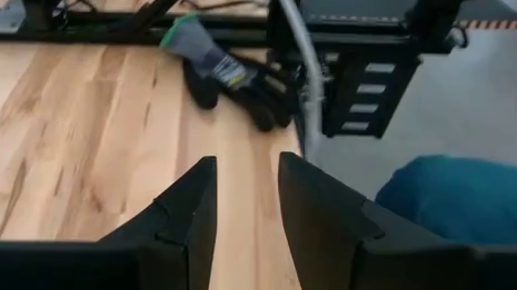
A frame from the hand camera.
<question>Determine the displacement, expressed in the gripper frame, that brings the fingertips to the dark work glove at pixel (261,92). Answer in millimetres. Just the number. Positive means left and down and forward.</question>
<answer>(-44, 82, 342)</answer>
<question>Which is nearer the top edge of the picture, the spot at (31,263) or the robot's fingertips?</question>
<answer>The robot's fingertips.</answer>
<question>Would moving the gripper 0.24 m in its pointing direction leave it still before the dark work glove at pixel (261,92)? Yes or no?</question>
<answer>Yes.</answer>
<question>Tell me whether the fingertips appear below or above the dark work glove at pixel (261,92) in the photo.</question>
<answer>Below.</answer>
